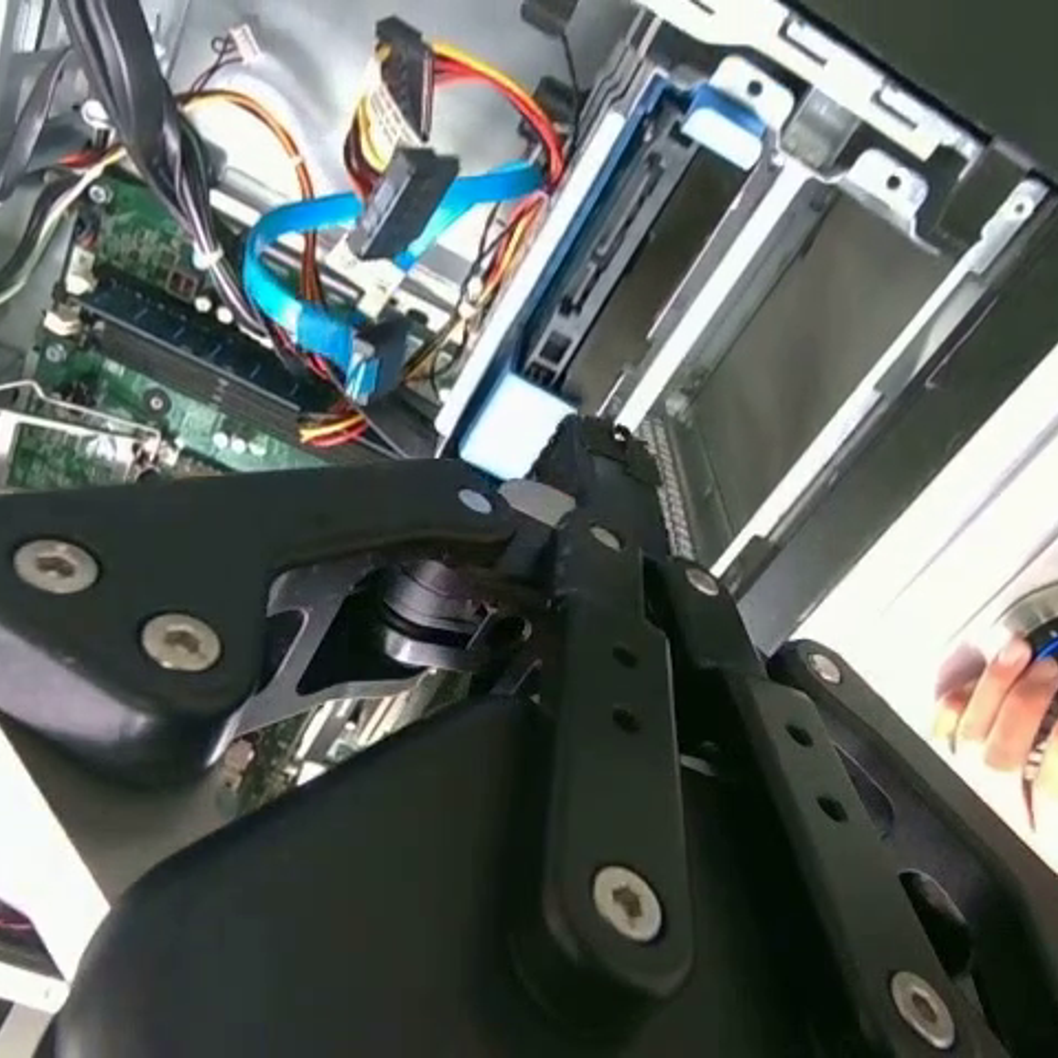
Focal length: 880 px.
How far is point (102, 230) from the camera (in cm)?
33.3
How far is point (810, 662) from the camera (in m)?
0.118
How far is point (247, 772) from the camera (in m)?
0.448
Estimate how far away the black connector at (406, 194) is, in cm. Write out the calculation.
True size: about 2.4 cm
Edges: (368, 258), (432, 153)
Size in the image = sqrt((432 - 368)^2 + (258 - 153)^2) = 123 px
Depth = focal length * true size / size in the image = 880 * 2.4 / 123 = 17.2 cm
